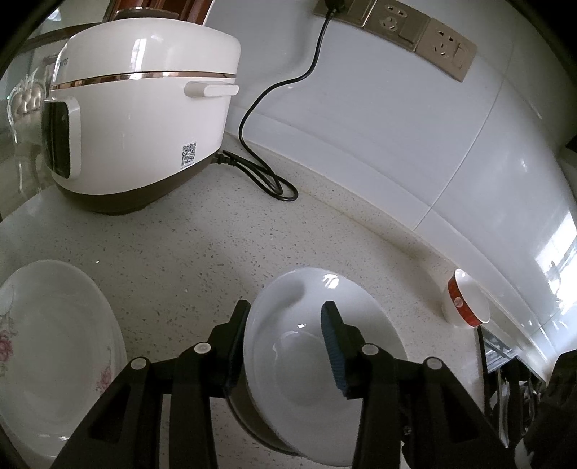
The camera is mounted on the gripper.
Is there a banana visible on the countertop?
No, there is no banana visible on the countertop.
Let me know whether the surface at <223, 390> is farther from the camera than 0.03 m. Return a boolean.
True
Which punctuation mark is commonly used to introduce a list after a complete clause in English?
A colon
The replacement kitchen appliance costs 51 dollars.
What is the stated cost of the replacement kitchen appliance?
51 dollars
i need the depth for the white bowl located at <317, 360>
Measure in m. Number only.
0.132
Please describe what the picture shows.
The picture shows a black gripper at a white bowl on a speckled countertop, with other white dishes, a white appliance and a black cord nearby.
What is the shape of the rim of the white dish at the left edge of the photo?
Round
